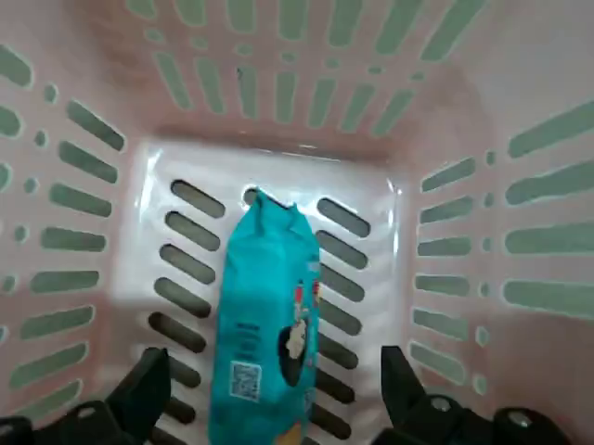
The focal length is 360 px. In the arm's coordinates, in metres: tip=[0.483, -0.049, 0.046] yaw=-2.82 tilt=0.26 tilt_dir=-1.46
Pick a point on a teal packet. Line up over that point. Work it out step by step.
Teal packet: at (264, 325)
Where the gripper would land: (278, 349)
Error right in the picture ~ -0.006 m
Error up in the picture ~ 0.011 m
Picture right, in the arm's axes = (cos(yaw), sin(yaw)) = (cos(-2.82), sin(-2.82)) = (-0.949, -0.316)
Picture up, in the arm's axes = (-sin(yaw), cos(yaw)) = (0.316, -0.949)
Move = error right * picture right + error up * picture up = -0.006 * (-0.949, -0.316) + 0.011 * (0.316, -0.949) = (0.009, -0.009) m
Goal = tip + move = (0.483, -0.049) + (0.009, -0.009) = (0.492, -0.058) m
Length of the move = sqrt(0.009**2 + (-0.009)**2) = 0.013 m
Lined up to begin with (within 0.02 m)? 0.013 < 0.02, so yes
